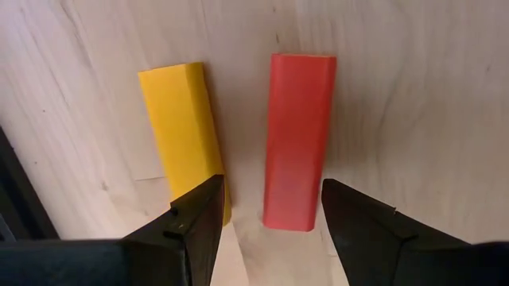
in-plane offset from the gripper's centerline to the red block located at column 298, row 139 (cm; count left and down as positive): -1, -2
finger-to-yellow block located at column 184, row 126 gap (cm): 5
